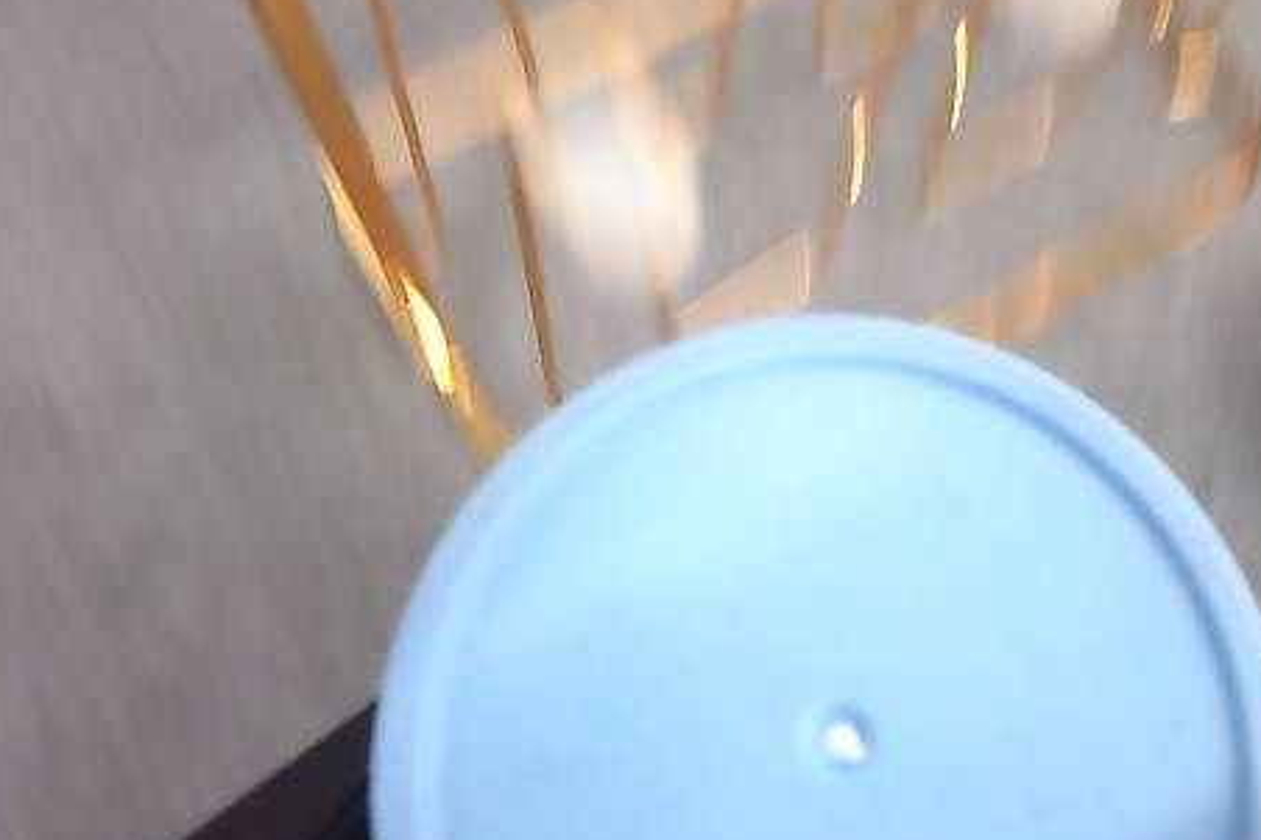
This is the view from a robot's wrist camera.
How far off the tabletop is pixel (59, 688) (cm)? about 0.0 centimeters
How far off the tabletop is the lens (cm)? about 31.6 centimeters
